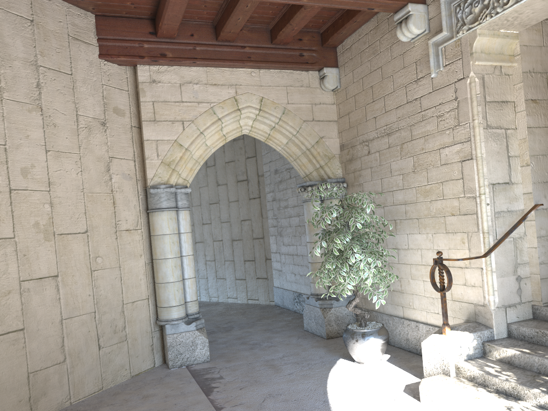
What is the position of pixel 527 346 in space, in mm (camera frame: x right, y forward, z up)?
(1720, 3219, -807)

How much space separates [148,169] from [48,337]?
1.76 m

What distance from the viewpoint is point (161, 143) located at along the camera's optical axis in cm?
462

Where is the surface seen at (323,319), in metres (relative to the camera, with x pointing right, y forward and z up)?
(0.54, 5.15, -1.00)

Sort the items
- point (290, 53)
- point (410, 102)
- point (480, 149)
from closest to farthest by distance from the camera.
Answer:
1. point (480, 149)
2. point (410, 102)
3. point (290, 53)

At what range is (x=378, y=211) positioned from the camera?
470 cm

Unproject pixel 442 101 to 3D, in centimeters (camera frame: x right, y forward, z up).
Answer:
(133, 374, 99)

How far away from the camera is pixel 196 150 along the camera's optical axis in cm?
483

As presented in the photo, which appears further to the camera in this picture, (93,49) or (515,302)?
(93,49)

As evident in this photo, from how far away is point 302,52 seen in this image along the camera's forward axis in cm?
504

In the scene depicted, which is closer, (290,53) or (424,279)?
(424,279)

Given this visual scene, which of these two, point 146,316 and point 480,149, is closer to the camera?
point 480,149

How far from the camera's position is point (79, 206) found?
4.00 m

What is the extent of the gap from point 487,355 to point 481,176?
1.28 m

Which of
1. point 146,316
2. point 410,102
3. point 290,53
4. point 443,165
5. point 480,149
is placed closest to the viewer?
point 480,149

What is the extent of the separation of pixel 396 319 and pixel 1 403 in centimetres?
333

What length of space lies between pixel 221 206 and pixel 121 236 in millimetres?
4033

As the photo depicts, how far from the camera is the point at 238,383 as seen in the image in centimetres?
393

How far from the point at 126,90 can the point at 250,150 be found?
341 centimetres

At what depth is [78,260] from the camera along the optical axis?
3946 millimetres

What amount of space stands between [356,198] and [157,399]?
2.29 m

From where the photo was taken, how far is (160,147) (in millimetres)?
4612

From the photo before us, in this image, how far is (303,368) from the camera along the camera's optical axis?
13.7 ft
